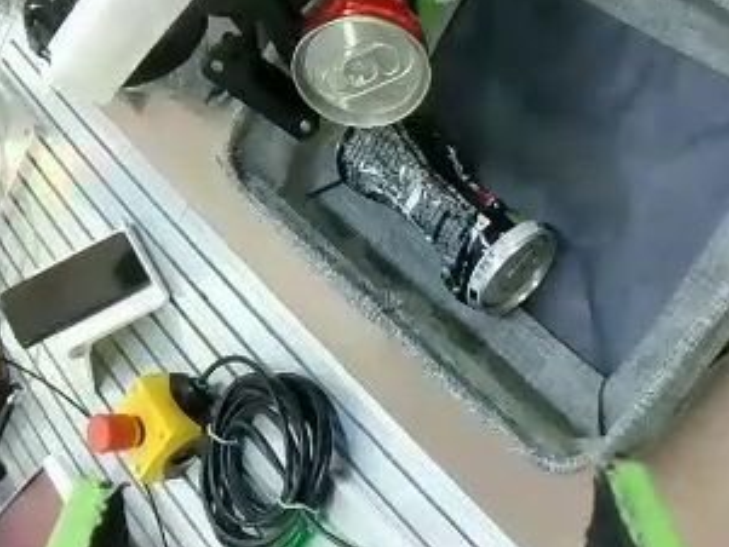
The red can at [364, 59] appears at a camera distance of 13in.
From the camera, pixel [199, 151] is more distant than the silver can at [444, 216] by 8in.
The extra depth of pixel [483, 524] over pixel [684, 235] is 9in.
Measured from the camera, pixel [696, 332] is 13in away.
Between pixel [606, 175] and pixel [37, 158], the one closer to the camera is pixel [606, 175].
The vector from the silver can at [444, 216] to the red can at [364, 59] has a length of 6in.
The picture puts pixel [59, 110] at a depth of 40in.
